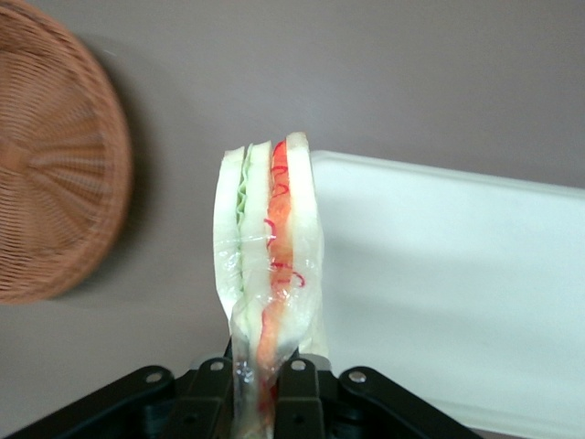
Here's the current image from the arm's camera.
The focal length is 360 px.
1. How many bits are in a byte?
Eight bits
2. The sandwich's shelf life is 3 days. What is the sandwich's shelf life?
The sandwich's shelf life is 3 days.
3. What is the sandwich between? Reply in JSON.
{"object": "sandwich", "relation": "between", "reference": "gripper fingers"}
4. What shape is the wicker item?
The wicker item is round.
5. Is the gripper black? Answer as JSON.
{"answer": "yes"}
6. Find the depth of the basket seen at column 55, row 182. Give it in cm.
Estimated at 37.4 cm.
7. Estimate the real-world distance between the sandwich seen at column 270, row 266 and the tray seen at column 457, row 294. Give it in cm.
Somewhere around 30.0 cm.
